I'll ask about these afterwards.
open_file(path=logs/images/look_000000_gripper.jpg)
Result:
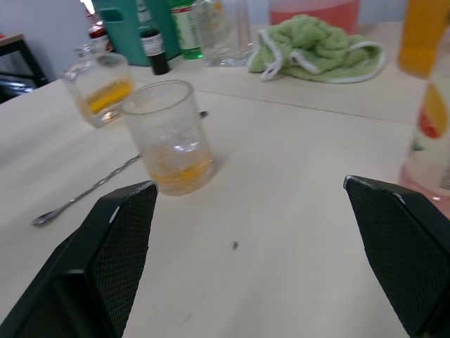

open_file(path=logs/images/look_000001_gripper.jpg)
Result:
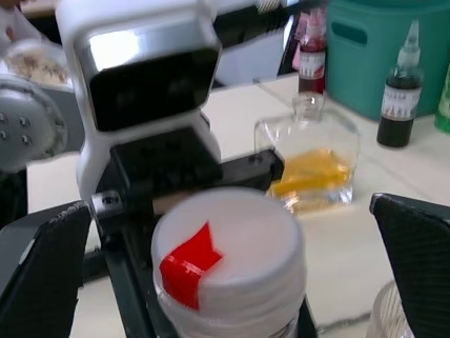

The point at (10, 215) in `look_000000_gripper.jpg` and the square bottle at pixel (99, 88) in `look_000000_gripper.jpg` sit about 21.5 cm from each other.
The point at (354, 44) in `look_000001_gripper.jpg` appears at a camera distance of 56.3 cm.
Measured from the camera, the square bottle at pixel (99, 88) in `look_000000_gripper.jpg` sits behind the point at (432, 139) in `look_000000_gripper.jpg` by 23.5 cm.
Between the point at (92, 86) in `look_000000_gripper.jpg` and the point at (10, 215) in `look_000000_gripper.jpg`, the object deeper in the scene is the point at (92, 86) in `look_000000_gripper.jpg`.
